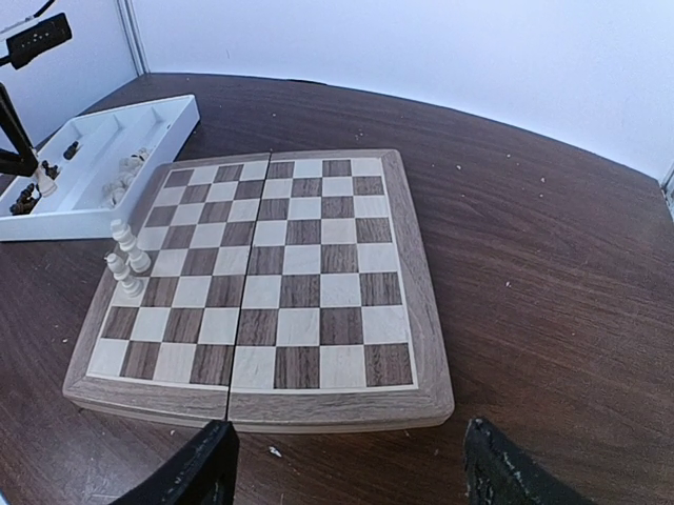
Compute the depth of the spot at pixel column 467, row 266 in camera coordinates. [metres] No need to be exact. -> That's 0.31 m.
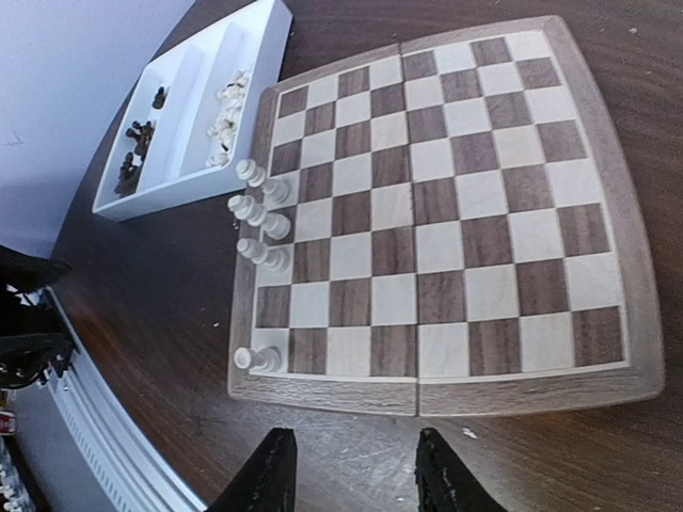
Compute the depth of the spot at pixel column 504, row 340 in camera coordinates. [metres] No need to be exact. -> That's 0.18 m.
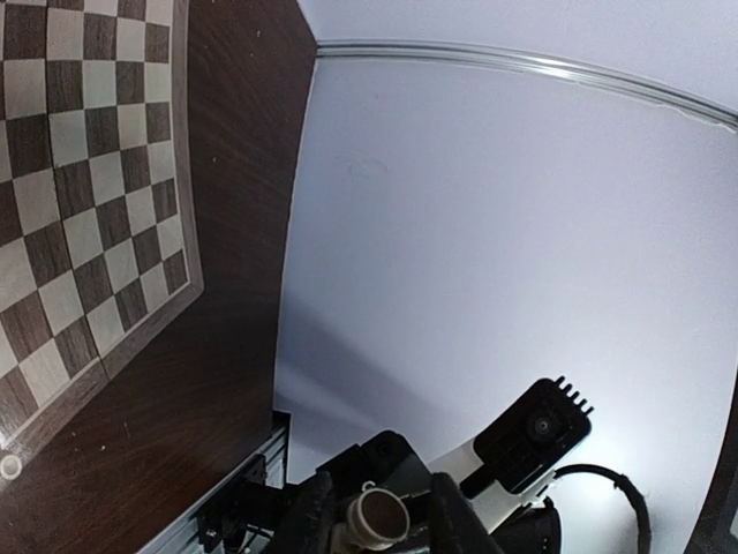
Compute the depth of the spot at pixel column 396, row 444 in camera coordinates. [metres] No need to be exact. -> That's 0.18 m.
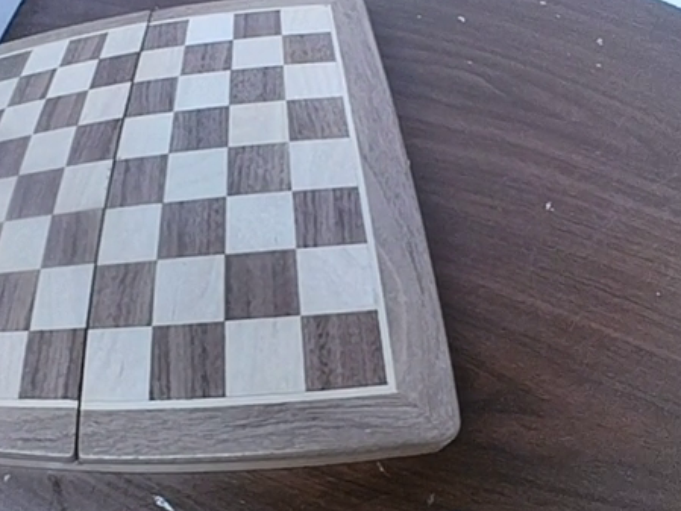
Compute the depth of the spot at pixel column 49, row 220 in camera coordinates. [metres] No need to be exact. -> That's 0.22 m.
